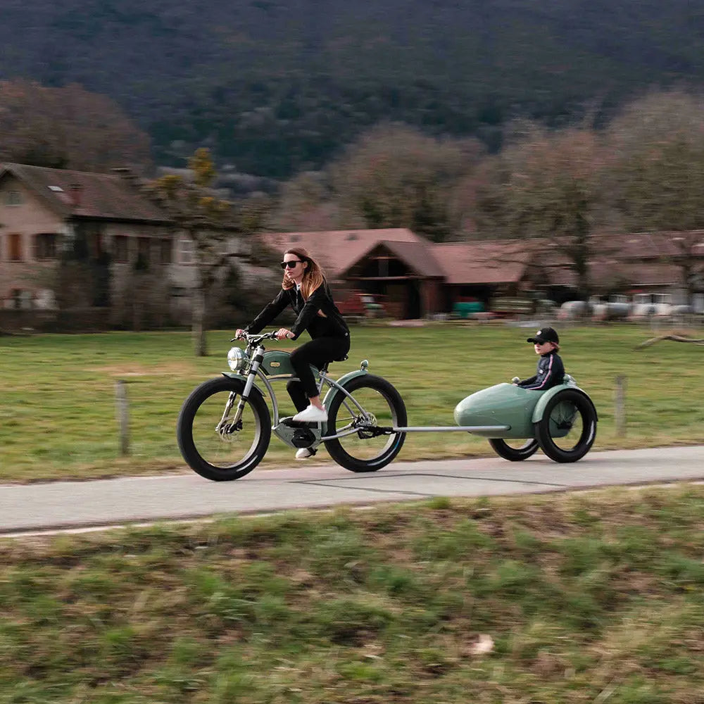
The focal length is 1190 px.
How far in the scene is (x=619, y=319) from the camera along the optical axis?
222 feet

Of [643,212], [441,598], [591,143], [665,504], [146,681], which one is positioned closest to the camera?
[146,681]

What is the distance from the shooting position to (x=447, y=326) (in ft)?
203

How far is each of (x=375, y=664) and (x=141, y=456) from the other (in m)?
7.13

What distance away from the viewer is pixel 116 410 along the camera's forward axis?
61.7 feet

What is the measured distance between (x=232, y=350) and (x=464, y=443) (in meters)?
4.89

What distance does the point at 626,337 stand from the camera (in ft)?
160

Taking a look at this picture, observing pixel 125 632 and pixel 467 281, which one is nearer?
pixel 125 632

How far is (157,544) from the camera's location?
21.6ft

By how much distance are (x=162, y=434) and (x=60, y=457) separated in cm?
256

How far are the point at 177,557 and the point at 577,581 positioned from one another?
88.7 inches

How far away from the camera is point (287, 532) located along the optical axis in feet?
22.7

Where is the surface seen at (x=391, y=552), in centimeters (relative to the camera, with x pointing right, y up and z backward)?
(22, -115, -685)

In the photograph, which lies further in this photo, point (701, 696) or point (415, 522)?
point (415, 522)

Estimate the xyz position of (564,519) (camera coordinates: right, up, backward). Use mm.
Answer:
(1366, -1072, -7656)

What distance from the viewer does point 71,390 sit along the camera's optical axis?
22.3 meters

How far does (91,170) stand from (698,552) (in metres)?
75.1

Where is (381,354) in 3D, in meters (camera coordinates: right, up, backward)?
(0.92, -0.08, -36.66)

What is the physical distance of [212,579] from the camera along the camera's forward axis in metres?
6.21

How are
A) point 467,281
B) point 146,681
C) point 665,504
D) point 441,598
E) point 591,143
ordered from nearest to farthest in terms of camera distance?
point 146,681
point 441,598
point 665,504
point 591,143
point 467,281

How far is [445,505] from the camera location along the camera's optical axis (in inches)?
303

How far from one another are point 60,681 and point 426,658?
176 cm

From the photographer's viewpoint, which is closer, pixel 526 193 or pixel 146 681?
pixel 146 681
